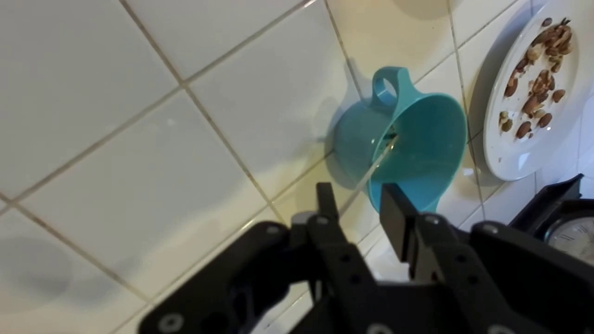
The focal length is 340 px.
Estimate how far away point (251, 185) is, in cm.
25.3
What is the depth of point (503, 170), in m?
0.398
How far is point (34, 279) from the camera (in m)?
0.202
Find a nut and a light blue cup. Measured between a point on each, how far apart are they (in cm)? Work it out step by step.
Nut: at (543, 122), depth ≈ 41.5 cm
Light blue cup: at (421, 116), depth ≈ 26.9 cm
Offset across the image ≈ 20.2 cm
Depth offset = 41.5 - 26.9 = 14.6 cm
Distance = √(offset across the image² + depth offset²) = √(20.2² + 14.6²) = 24.9 cm
